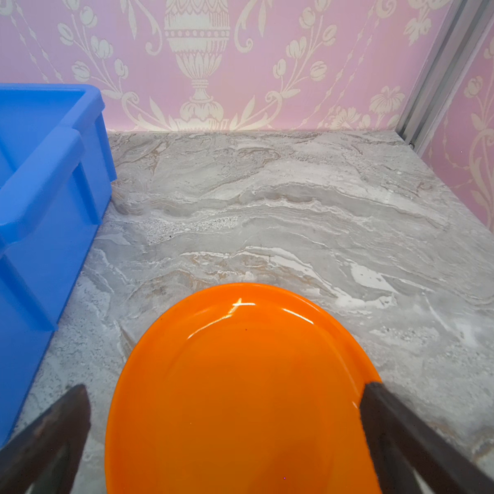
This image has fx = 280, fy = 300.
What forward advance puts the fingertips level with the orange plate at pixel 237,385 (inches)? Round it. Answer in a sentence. Along the tool axis, the orange plate at pixel 237,385 sits beyond the tool tip by 2 in.
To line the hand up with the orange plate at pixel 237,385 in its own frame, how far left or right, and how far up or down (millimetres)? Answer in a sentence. The alignment correction needed for the orange plate at pixel 237,385 in gripper coordinates is 10 mm right and 63 mm down.
